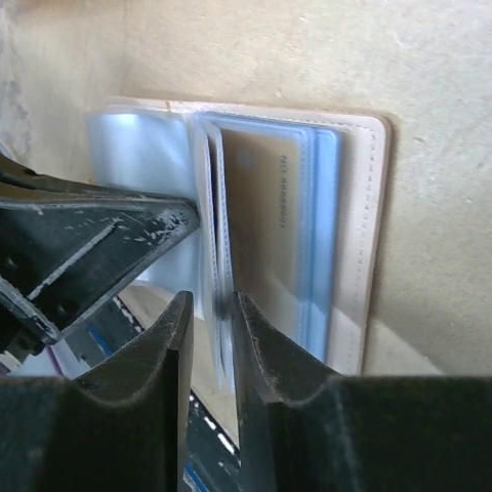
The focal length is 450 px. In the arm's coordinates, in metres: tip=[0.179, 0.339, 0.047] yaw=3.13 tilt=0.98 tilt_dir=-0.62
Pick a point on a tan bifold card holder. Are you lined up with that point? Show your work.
Tan bifold card holder: pixel (279, 169)
Where the gripper would land, going straight down: (285, 269)
Error right in the picture: about -0.004 m
Error up in the picture: about 0.038 m
Picture right, in the arm's axes = (cos(yaw), sin(yaw)) = (cos(3.13), sin(3.13)) = (-1.000, 0.012)
Picture up, in the arm's axes = (-sin(yaw), cos(yaw)) = (-0.012, -1.000)
Move = error right * picture right + error up * picture up = -0.004 * (-1.000, 0.012) + 0.038 * (-0.012, -1.000) = (0.004, -0.038) m
New position = tip + move = (0.179, 0.339) + (0.004, -0.038) = (0.183, 0.301) m
Distance to move = sqrt(0.004^2 + (-0.038)^2) = 0.038 m
Lined up (within 0.02 m)? 0.038 >= 0.02, so no
